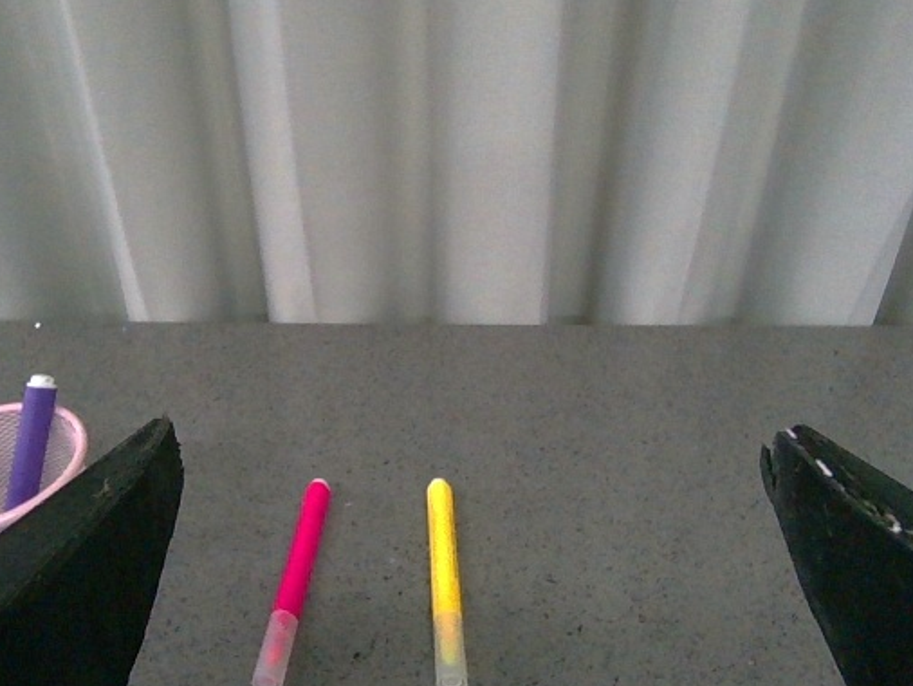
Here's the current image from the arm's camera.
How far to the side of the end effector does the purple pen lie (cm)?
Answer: 20 left
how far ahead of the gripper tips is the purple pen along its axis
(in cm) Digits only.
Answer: 20
